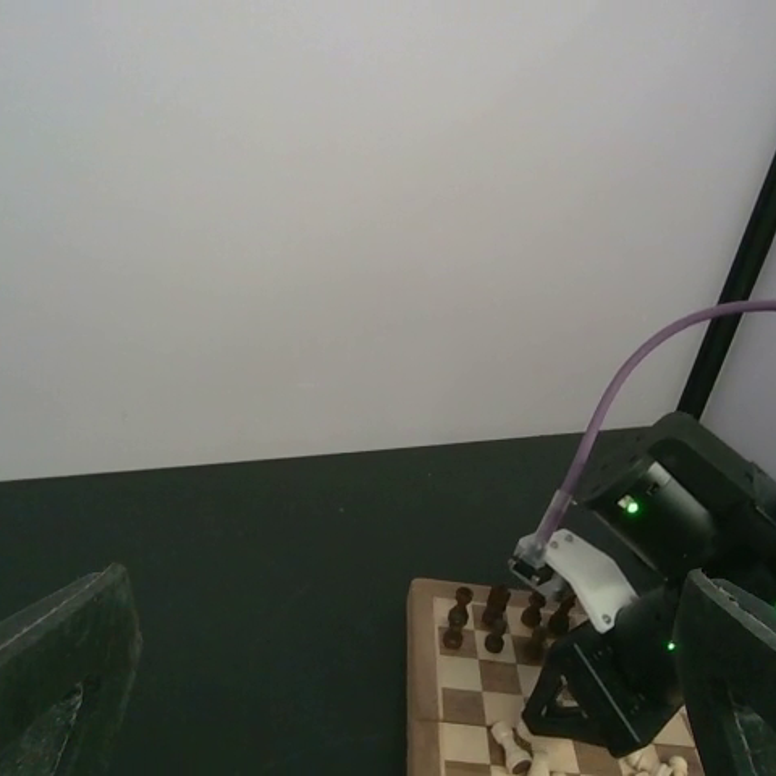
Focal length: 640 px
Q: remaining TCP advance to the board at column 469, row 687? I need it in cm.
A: I'd say 25.6 centimeters.
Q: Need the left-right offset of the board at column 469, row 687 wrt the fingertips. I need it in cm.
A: Just about 4.4 centimeters to the right.
